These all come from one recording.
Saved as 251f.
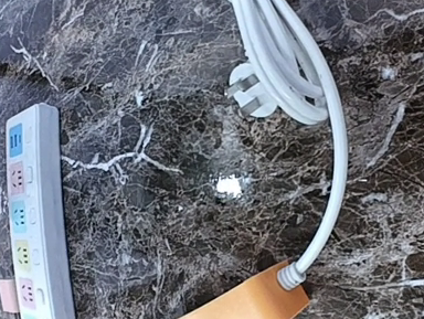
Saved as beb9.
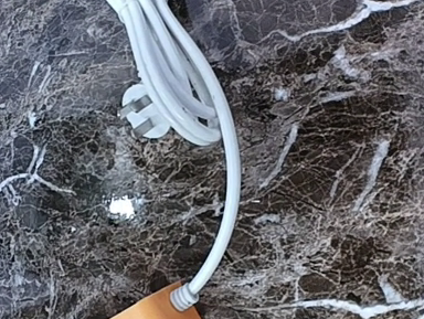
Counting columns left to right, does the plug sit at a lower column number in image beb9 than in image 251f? yes
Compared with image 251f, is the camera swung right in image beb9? yes
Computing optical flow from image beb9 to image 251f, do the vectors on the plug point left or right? right
